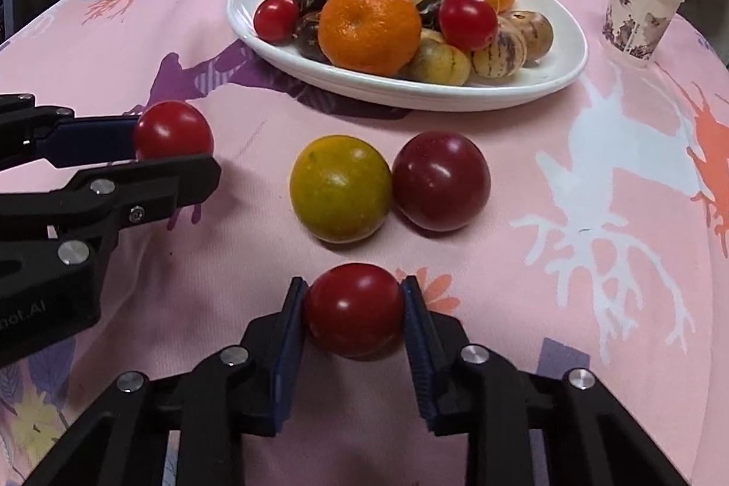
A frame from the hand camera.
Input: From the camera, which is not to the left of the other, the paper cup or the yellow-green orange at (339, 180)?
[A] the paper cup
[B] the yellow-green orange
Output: [A] the paper cup
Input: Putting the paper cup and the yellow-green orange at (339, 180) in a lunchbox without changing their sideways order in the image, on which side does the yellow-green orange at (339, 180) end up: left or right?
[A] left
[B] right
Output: [A] left
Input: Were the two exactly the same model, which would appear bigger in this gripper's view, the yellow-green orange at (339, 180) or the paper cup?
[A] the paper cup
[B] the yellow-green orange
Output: [B] the yellow-green orange
